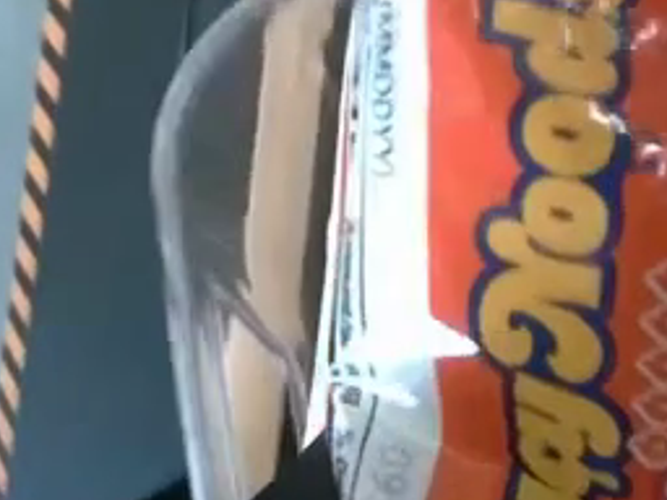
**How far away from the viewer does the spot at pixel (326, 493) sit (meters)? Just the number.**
0.079

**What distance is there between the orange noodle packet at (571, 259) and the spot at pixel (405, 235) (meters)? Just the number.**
0.012

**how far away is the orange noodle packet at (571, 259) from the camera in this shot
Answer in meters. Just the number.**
0.057

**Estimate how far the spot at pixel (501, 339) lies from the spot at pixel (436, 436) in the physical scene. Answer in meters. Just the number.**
0.009

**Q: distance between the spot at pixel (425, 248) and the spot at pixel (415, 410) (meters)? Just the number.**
0.012

